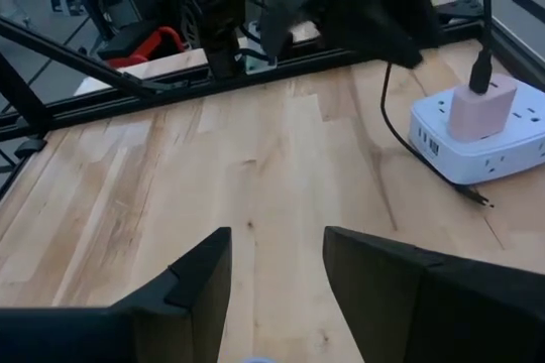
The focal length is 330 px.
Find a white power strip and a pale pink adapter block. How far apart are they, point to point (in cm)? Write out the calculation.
White power strip: at (476, 161), depth ≈ 28.8 cm
Pale pink adapter block: at (478, 111), depth ≈ 27.0 cm
Gap across the image ≈ 4.2 cm
Depth gap = 28.8 - 27.0 = 1.8 cm
Distance = √(gap across the image² + depth gap²) = √(4.2² + 1.8²) = 4.6 cm
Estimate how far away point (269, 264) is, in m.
0.310
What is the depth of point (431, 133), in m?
0.318
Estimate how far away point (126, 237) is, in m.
0.381
